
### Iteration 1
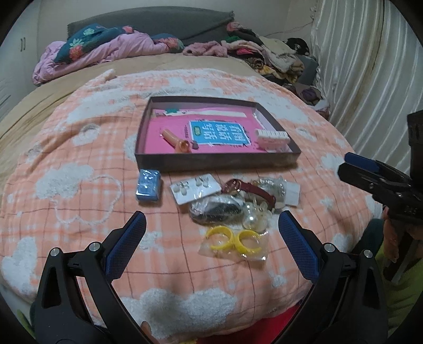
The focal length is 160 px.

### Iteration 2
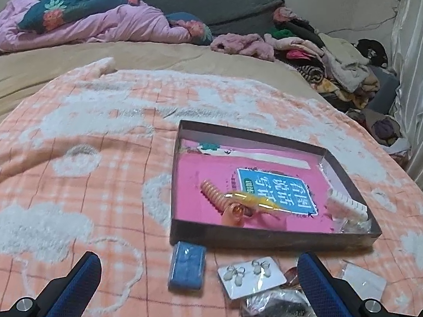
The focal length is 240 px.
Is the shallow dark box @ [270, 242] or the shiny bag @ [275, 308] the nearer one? The shiny bag, I think.
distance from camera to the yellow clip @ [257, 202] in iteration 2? 29.0 cm from the camera.
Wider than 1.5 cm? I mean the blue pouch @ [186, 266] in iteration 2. Yes.
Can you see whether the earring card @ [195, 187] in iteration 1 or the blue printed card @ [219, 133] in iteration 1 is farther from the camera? The more distant is the blue printed card.
